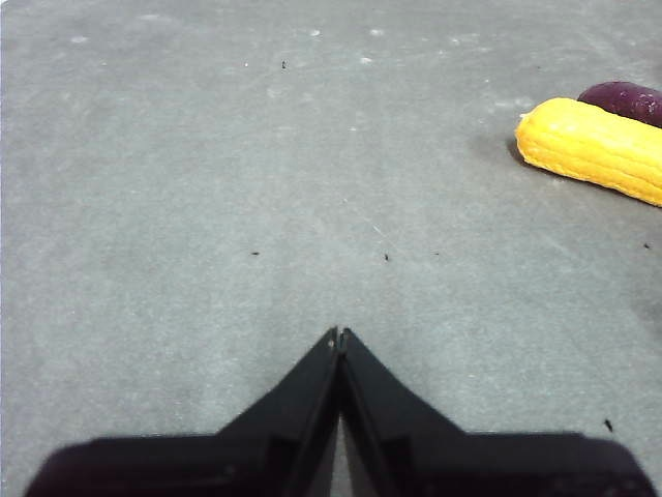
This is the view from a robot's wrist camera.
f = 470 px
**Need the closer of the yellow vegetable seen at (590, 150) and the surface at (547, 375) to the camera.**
the surface at (547, 375)

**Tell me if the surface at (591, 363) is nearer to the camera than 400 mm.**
yes

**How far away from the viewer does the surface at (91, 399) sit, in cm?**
approximately 19.4 cm

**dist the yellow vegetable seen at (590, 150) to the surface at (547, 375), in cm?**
approximately 15.4 cm

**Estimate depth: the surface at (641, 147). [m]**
approximately 0.276 m

